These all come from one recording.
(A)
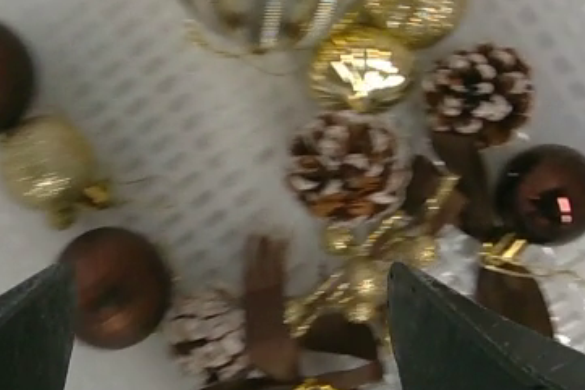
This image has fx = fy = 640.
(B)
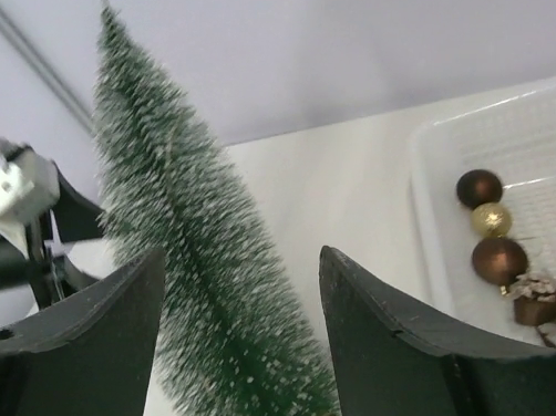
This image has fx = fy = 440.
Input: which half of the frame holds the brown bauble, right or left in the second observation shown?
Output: Right
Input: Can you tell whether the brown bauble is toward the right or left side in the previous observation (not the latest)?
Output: Left
